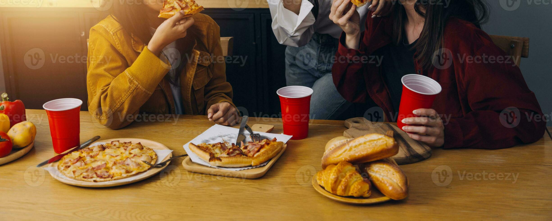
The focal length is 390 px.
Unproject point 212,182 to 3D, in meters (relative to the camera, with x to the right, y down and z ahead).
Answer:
(-0.16, 0.18, 0.98)

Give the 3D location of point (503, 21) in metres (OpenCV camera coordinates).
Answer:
(1.54, -0.60, 2.64)

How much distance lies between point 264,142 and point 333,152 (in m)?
0.25

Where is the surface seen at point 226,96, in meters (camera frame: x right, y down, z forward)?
(-0.23, -0.07, 1.80)

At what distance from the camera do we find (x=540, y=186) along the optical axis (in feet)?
3.10

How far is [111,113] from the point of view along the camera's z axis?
1368mm

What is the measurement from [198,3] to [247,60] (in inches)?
22.7

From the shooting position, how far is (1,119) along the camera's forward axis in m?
1.21

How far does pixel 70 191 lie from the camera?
0.94 meters

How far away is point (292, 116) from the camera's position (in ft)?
4.06

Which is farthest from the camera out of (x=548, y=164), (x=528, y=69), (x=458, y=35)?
(x=528, y=69)

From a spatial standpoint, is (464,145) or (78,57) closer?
(464,145)

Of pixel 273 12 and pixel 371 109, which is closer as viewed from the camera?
pixel 273 12

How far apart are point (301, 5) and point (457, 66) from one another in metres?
0.85

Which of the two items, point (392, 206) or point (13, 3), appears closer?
point (392, 206)

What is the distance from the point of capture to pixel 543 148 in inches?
45.9

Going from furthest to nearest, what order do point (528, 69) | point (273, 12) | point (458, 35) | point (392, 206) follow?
point (528, 69) → point (273, 12) → point (458, 35) → point (392, 206)

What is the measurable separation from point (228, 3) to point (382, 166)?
7.73 feet

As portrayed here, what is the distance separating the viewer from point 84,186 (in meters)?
0.95

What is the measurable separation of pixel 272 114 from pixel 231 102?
5.30 ft

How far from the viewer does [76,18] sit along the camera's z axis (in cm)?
327

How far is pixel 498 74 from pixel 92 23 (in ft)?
10.0

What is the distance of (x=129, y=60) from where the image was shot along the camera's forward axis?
1.55 metres
